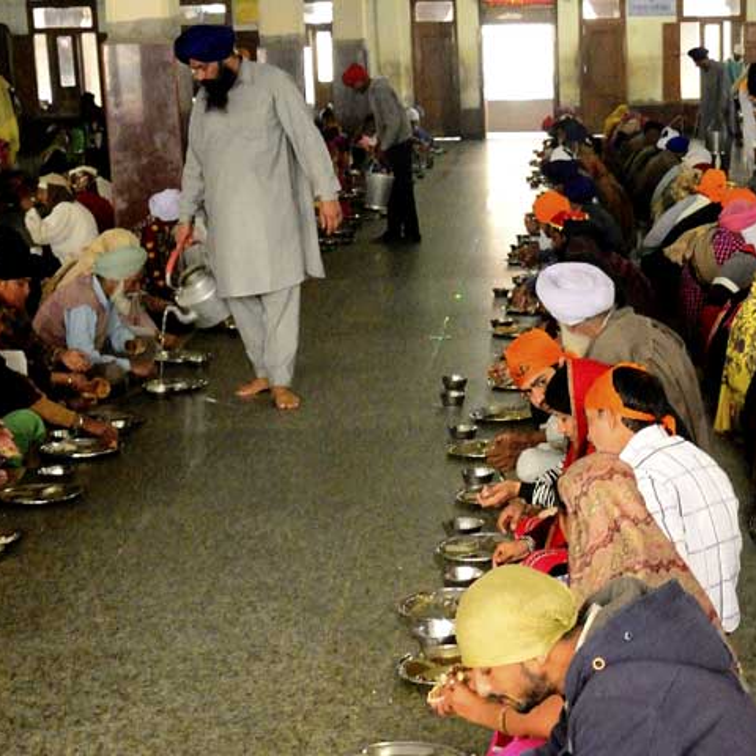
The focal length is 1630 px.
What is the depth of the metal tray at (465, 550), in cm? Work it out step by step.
Endpoints: (434, 553), (504, 536)
Actual span ≈ 20.5 cm
Apparent span = sqrt((504 - 434)^2 + (553 - 536)^2) = 72 px
Depth = focal length * actual span / apparent span = 1630 * 20.5 / 72 = 464.1 cm
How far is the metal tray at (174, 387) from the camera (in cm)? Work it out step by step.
Endpoints: (142, 385), (205, 385)
Actual span ≈ 26.5 cm
Apparent span = 205 - 142 = 63 px
Depth = focal length * actual span / apparent span = 1630 * 26.5 / 63 = 685.6 cm
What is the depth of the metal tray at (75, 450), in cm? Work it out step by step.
Endpoints: (40, 448), (120, 448)
Actual span ≈ 27.9 cm
Apparent span = 120 - 40 = 80 px
Depth = focal length * actual span / apparent span = 1630 * 27.9 / 80 = 568.5 cm
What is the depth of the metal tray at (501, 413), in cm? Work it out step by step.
Endpoints: (470, 415), (532, 413)
Actual span ≈ 23.4 cm
Apparent span = sqrt((532 - 470)^2 + (415 - 413)^2) = 62 px
Depth = focal length * actual span / apparent span = 1630 * 23.4 / 62 = 615.2 cm
